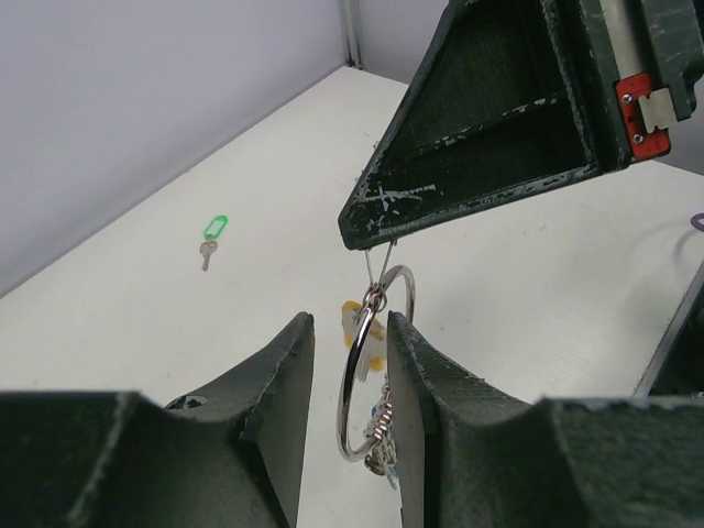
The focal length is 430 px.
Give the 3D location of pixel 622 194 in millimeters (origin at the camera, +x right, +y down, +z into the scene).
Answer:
(360, -99, 570)

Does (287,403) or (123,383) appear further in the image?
(123,383)

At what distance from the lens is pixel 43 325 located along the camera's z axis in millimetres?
563

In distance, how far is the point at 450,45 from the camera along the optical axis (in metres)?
0.13

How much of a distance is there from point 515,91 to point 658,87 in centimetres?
3.7

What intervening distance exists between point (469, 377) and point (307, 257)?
494 millimetres

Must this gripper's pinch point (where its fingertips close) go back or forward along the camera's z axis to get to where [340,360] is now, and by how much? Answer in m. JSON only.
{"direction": "forward", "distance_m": 0.325}

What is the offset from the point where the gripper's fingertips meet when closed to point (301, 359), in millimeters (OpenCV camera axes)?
(-12, 4, -44)

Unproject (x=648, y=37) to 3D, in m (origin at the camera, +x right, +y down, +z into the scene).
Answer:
(0.073, -0.057, 0.105)

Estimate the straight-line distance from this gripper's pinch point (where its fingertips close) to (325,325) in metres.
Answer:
0.36

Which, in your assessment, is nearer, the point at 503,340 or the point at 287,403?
the point at 287,403

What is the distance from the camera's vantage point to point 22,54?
1.723ft

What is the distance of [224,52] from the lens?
71.7 centimetres

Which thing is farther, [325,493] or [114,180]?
[114,180]

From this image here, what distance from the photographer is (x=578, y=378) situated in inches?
16.78

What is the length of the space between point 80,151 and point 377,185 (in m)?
0.64

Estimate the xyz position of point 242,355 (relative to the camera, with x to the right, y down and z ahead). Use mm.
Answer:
(-126, 100, 495)

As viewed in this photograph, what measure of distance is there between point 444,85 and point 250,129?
0.72 meters

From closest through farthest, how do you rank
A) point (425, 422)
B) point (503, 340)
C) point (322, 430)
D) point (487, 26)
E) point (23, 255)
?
point (425, 422) < point (487, 26) < point (322, 430) < point (503, 340) < point (23, 255)

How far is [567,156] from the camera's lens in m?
0.13

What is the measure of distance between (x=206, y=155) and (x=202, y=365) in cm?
41.8

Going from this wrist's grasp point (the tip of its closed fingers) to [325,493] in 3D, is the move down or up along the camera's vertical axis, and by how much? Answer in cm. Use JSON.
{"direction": "down", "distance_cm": 18.8}

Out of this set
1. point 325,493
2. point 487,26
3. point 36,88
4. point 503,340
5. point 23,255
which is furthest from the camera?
point 23,255

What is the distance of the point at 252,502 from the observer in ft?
0.22

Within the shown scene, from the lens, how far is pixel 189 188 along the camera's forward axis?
702mm

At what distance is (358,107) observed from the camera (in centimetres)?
78.9

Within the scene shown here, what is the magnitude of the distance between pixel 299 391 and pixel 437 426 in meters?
0.05
